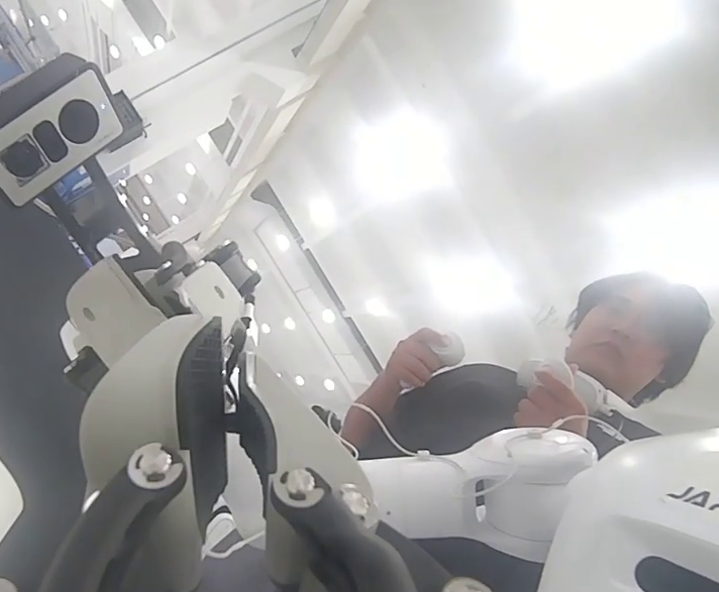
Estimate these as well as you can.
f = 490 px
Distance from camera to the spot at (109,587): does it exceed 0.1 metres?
No.
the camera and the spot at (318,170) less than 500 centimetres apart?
No.
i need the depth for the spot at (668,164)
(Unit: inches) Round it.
About 139 inches from the camera.
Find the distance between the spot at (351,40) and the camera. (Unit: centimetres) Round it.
478 centimetres or so.
